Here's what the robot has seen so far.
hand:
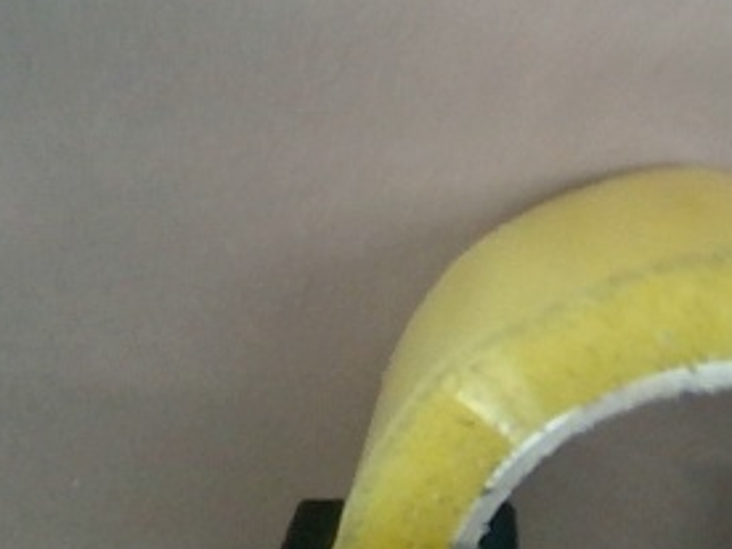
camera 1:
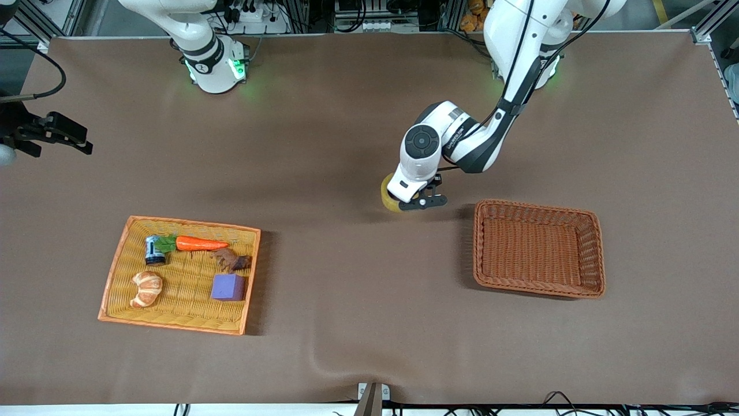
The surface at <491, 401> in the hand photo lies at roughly 12.9 cm from the camera.
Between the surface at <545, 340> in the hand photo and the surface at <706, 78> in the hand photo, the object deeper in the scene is the surface at <706, 78> in the hand photo.
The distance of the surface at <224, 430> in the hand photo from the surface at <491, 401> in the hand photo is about 7.4 cm.
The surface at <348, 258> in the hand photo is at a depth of 17.6 cm.
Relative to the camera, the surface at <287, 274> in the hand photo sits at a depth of 17.9 cm.
